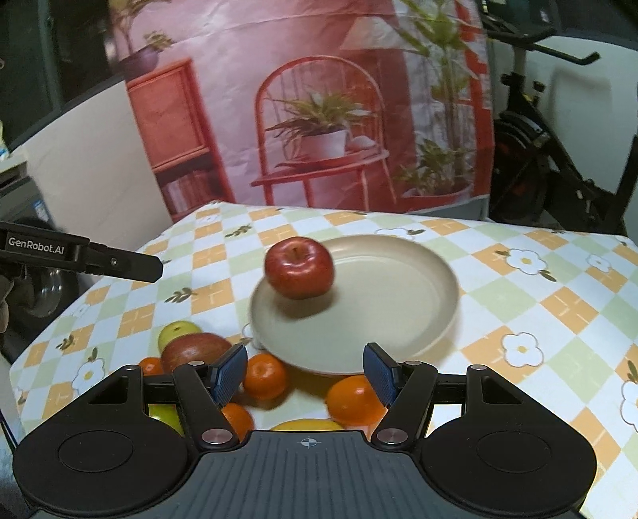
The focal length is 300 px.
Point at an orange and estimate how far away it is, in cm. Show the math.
Pixel: (266, 377)
Endpoints: (261, 400), (271, 354)
Size in the image = √((271 - 261)² + (400 - 354)²) = 47 px
Real size ≈ 3.6 cm
Depth = focal length × real size / size in the image = 300 × 3.6 / 47 = 23.0 cm
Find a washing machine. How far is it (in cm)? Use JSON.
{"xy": [58, 285], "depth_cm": 94.2}
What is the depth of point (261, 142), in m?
0.818
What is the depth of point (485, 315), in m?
0.241
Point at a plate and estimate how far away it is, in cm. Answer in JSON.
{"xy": [393, 294], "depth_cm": 28.7}
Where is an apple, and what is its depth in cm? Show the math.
Pixel: (298, 265)
Endpoints: (265, 273), (333, 261)
Size in the image = √((333 - 265)² + (273 - 261)²) = 69 px
Real size ≈ 6.7 cm
Depth = focal length × real size / size in the image = 300 × 6.7 / 69 = 29.1 cm
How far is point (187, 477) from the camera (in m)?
0.042
